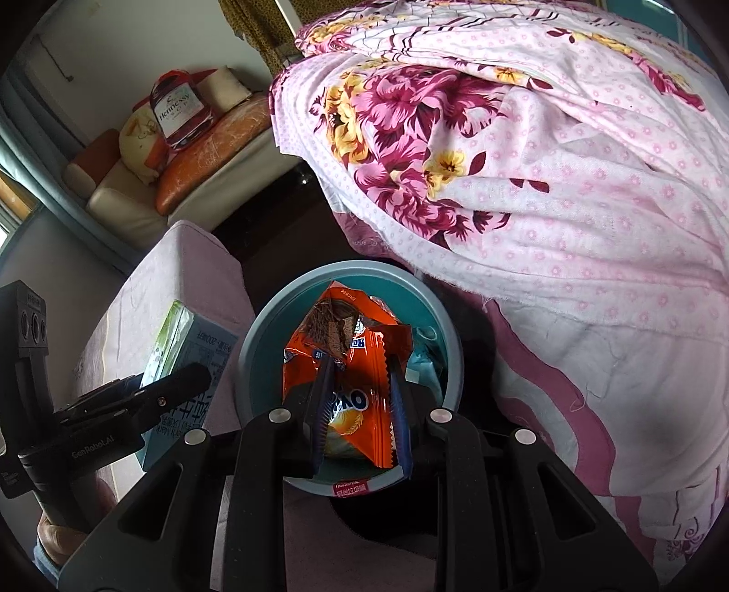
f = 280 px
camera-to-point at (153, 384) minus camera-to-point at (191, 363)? -27 mm.
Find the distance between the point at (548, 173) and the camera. 106 mm.
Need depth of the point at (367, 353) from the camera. 115 mm.
